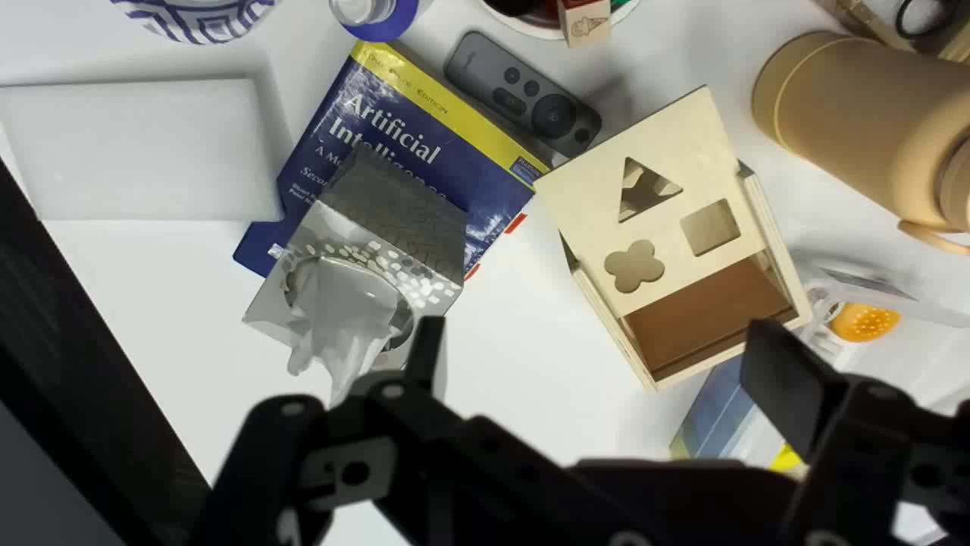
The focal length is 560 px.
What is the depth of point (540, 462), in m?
0.087
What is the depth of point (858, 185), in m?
0.378
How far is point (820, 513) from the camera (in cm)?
7.4
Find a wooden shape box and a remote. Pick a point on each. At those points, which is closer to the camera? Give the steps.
Wooden shape box: pixel (666, 205), depth ≈ 39.2 cm
Remote: pixel (522, 95), depth ≈ 46.8 cm
Depths: 39.2 < 46.8
Closer to the camera: wooden shape box
